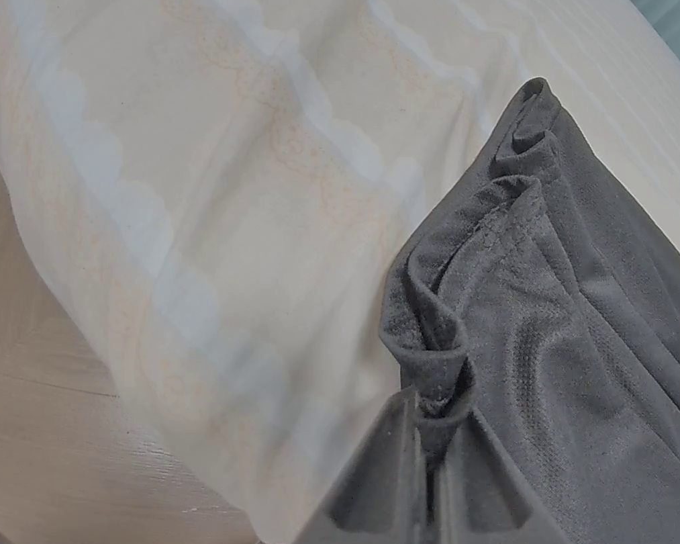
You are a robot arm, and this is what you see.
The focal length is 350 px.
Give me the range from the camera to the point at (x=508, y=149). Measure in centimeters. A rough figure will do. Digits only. 14
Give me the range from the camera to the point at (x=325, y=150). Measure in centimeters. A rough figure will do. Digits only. 12
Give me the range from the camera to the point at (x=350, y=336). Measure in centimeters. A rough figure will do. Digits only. 10
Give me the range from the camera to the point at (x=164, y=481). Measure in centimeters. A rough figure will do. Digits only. 10
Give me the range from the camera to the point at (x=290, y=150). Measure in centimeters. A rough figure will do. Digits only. 11
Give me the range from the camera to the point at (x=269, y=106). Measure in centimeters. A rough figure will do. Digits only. 12
